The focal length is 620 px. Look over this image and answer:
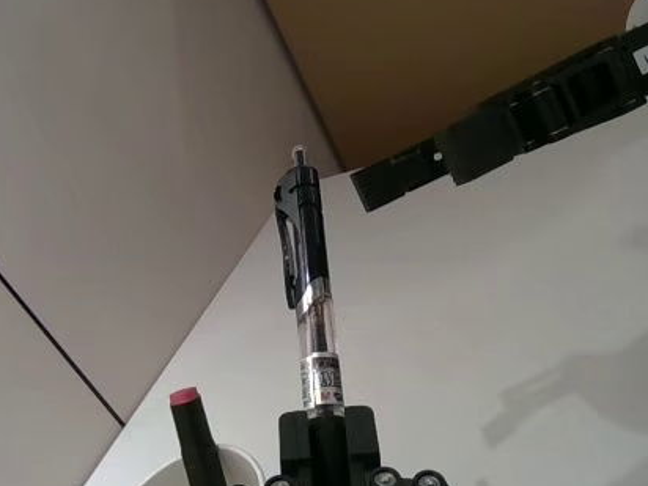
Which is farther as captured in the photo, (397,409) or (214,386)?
(214,386)

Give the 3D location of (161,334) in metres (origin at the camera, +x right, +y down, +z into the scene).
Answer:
(-0.162, 0.090, 0.614)

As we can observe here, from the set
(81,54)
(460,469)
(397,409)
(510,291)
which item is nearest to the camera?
(460,469)

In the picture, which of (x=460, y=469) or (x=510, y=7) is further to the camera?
(x=510, y=7)

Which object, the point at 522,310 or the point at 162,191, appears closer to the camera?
the point at 522,310

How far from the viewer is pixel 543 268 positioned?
0.516 metres

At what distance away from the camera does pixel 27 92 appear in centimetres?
52.1

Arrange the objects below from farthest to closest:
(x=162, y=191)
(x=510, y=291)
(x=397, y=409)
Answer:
1. (x=162, y=191)
2. (x=510, y=291)
3. (x=397, y=409)

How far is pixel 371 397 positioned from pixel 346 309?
123 mm

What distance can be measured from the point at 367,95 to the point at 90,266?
1.495 feet

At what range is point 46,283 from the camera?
51.2 cm

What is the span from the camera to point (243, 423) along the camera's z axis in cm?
48.9

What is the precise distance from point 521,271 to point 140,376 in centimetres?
35.7

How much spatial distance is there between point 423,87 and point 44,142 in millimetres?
480

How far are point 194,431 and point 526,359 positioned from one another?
248 millimetres

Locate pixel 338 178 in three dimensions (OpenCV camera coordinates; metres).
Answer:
(0.020, -0.088, 0.841)

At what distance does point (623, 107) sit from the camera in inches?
8.93

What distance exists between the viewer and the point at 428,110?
2.708ft

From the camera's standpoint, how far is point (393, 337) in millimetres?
507

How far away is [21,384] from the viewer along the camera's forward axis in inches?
18.82

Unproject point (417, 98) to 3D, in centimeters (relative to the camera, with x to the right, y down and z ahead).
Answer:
(12.3, -19.2, 82.0)

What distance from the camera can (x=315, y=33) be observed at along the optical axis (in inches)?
32.05

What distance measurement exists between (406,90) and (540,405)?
0.518 meters
